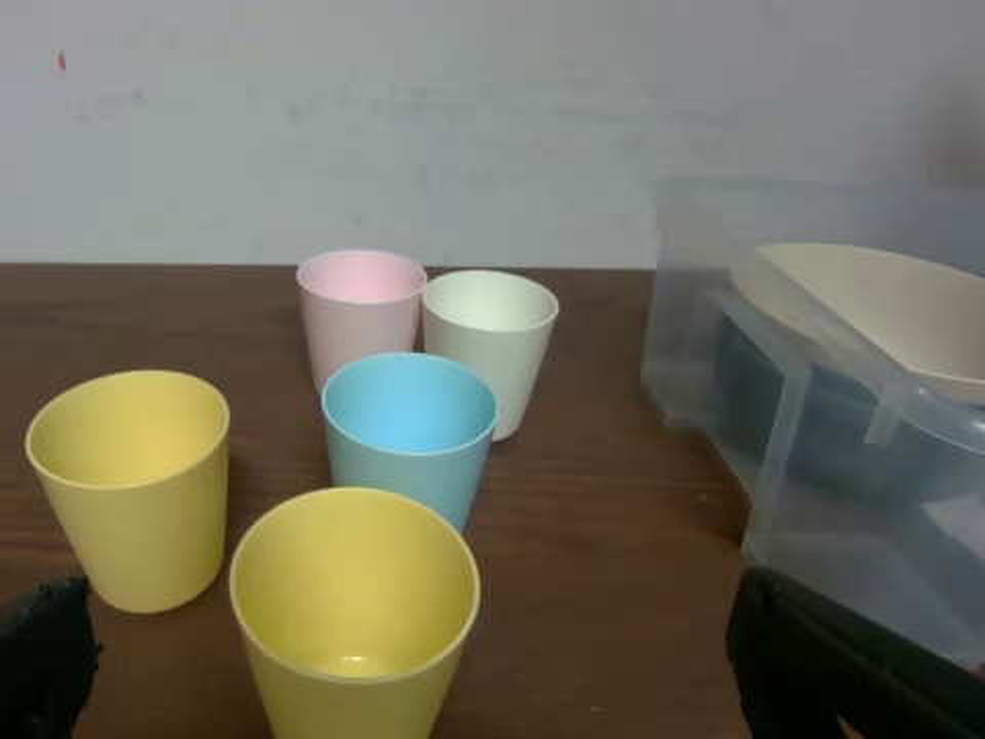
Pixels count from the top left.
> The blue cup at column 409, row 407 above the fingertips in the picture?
yes
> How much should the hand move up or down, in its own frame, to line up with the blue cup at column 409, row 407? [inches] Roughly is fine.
down 3 in
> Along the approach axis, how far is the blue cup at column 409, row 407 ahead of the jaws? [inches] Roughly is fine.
8 in
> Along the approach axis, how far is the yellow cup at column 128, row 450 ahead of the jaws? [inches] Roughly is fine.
7 in
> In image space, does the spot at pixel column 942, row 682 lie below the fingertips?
yes
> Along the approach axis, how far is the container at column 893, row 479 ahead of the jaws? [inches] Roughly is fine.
5 in
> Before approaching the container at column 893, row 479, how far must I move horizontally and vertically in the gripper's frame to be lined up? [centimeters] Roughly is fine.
right 17 cm, down 6 cm
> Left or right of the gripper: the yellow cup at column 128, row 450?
left
